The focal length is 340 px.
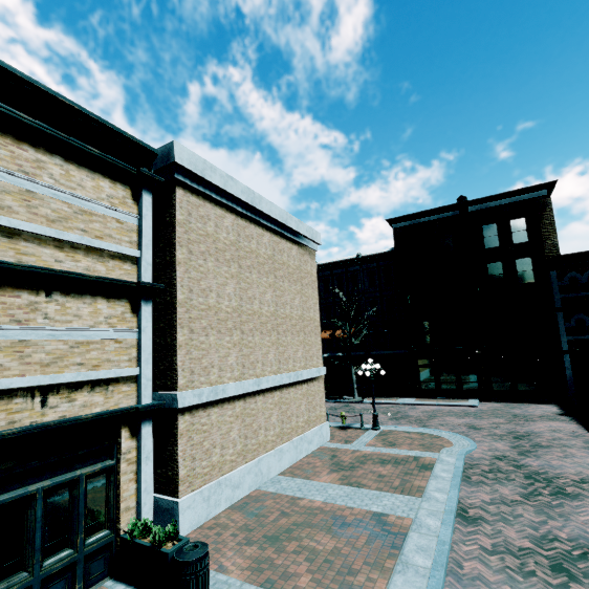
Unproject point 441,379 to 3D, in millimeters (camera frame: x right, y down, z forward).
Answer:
(11511, 6737, 26102)

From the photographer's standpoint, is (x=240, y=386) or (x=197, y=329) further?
(x=240, y=386)

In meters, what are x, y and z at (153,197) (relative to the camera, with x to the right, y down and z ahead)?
(-4.23, -2.88, 10.12)

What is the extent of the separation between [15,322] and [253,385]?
707cm

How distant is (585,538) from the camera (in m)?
7.45

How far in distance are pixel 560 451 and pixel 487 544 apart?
27.8 ft

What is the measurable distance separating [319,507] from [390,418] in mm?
12482

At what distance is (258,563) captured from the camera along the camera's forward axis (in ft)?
22.9

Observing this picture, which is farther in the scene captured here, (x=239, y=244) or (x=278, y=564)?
(x=239, y=244)

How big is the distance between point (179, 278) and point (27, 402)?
449cm

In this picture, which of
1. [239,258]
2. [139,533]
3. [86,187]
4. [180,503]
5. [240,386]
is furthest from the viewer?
[239,258]

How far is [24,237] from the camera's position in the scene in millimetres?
6190

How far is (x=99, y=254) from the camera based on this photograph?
24.2 feet

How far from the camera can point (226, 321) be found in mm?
10835

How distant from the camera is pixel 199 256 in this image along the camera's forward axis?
10149 mm

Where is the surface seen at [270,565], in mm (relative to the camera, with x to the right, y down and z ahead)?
(-503, 5728, 6890)

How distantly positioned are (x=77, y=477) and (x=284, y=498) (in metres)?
5.93

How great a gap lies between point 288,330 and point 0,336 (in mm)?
9822

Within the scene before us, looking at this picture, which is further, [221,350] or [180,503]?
[221,350]

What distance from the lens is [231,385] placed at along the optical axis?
10.4 meters

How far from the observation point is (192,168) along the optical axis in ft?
32.8

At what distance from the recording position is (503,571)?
6501 millimetres

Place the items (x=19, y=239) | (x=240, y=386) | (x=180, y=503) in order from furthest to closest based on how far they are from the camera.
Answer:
(x=240, y=386)
(x=180, y=503)
(x=19, y=239)
